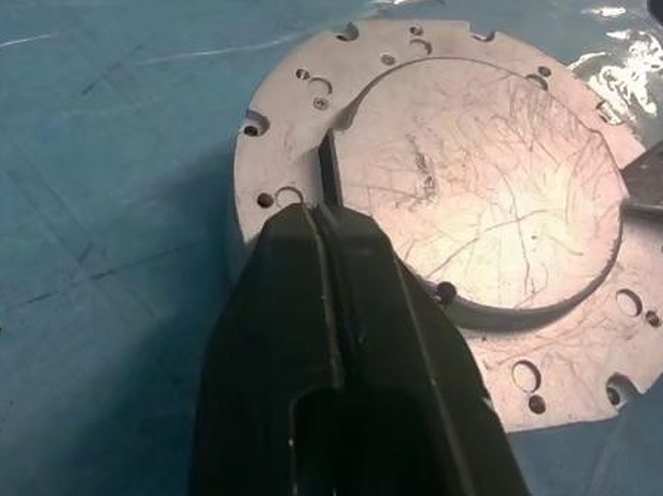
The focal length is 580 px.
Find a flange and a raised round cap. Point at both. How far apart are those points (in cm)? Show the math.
Flange: pixel (288, 149), depth ≈ 12.2 cm
Raised round cap: pixel (472, 203), depth ≈ 11.5 cm
Gap in the image plane ≈ 3.8 cm
Depth gap = 12.2 − 11.5 = 0.7 cm
Distance = √(gap in the image plane² + depth gap²) = √(3.8² + 0.7²) = 3.9 cm
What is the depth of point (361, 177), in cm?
11.3
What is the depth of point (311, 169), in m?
0.120
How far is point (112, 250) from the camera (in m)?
0.128
